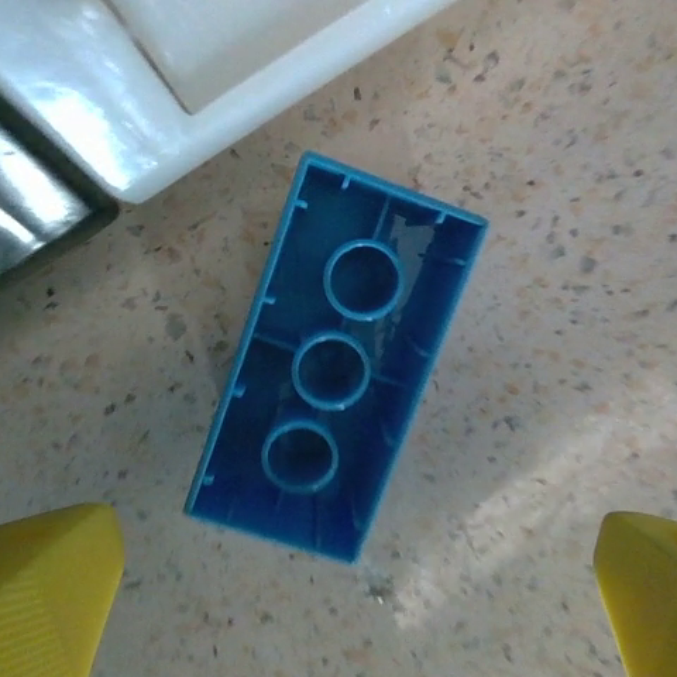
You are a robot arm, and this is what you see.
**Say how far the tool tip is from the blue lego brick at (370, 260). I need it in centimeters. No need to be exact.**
Roughly 5 cm.

